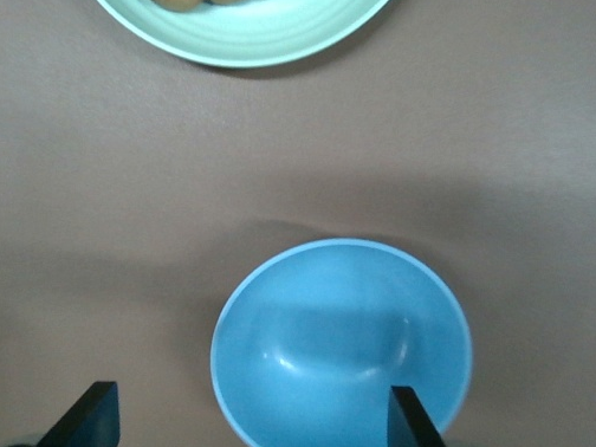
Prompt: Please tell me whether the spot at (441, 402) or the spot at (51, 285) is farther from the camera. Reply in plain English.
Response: The spot at (51, 285) is more distant.

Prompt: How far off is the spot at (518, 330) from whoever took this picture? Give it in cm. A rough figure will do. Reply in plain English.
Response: Close to 29 centimeters.

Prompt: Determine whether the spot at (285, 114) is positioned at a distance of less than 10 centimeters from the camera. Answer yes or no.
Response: no

